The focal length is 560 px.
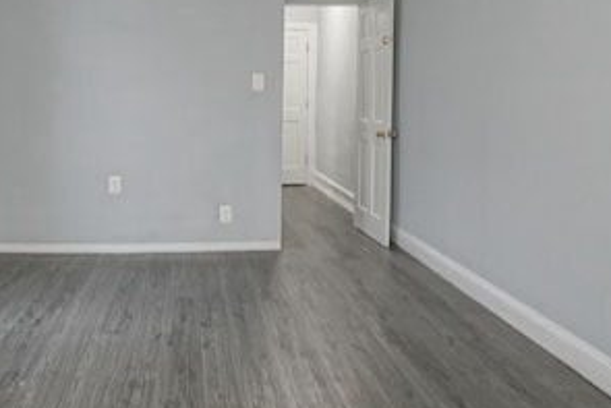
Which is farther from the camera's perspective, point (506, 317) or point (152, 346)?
point (506, 317)

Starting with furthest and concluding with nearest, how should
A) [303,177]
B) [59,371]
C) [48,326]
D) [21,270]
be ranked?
[303,177] > [21,270] > [48,326] > [59,371]

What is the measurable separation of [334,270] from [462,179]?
1.06 meters

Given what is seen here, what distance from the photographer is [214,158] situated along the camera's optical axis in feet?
14.0

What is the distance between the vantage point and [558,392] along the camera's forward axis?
2637 millimetres

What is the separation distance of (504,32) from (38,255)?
345cm

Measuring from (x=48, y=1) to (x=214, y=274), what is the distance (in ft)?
7.65

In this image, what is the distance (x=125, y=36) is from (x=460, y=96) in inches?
93.9

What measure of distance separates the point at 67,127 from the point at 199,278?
1.52m

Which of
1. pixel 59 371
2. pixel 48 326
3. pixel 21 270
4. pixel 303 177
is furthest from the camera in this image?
pixel 303 177

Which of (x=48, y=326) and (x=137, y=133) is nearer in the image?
(x=48, y=326)

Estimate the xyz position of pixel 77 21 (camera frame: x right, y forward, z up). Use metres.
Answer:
(-1.70, 3.86, 1.35)

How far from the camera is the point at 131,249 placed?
4247mm

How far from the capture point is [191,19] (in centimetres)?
404

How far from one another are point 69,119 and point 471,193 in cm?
282

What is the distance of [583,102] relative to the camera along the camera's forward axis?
2645 mm

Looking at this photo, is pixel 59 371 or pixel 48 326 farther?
pixel 48 326

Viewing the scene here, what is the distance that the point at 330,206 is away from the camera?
21.4ft

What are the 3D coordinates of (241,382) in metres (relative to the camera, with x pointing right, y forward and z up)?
(-0.29, 2.48, -0.72)

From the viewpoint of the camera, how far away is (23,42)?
12.4 feet

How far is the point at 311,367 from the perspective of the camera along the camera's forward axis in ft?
8.79

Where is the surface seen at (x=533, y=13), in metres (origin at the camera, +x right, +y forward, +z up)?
(1.11, 2.92, 0.96)

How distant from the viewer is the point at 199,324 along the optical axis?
3040 millimetres
